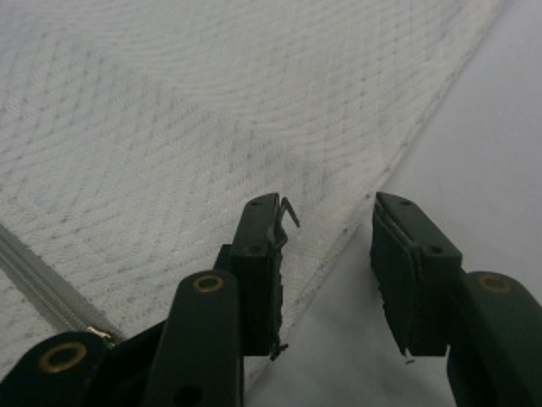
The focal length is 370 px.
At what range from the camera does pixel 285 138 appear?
0.148 metres

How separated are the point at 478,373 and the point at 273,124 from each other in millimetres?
115

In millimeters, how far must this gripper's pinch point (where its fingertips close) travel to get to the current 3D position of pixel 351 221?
20

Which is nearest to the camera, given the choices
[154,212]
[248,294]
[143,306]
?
[248,294]

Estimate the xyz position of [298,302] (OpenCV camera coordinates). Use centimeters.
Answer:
(0.9, 3.1, 11.4)

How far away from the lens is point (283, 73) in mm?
162

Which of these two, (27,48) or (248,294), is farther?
(27,48)

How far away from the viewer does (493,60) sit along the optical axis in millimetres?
160

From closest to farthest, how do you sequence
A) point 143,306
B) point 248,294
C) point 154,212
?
point 248,294 → point 143,306 → point 154,212

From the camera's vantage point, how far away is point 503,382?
51 millimetres

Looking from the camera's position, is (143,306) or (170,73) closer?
(143,306)

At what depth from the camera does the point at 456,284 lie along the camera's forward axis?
0.071m

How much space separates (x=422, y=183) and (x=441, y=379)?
2.65 inches

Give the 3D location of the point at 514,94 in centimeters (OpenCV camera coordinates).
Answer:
(10.5, -4.7, 15.2)

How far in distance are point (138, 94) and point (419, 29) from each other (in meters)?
0.132

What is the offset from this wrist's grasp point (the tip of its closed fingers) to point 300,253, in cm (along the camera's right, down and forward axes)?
(-0.7, 0.7, 0.1)

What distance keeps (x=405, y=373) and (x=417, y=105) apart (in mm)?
104

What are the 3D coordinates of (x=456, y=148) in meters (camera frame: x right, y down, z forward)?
(0.074, -0.022, 0.141)

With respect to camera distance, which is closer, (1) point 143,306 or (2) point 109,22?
(1) point 143,306

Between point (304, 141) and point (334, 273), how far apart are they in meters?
0.057

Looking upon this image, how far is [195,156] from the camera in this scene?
147mm

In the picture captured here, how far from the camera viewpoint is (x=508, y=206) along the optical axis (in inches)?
5.15

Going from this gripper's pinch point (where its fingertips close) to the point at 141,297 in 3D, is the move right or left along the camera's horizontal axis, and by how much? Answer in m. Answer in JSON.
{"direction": "left", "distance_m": 0.053}

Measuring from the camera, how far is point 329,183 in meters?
0.134

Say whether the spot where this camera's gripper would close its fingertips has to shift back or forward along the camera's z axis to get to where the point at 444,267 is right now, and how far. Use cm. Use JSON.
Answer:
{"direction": "back", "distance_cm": 4.1}

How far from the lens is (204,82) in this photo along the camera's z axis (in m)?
0.162

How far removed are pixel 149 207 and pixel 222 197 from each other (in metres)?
0.028
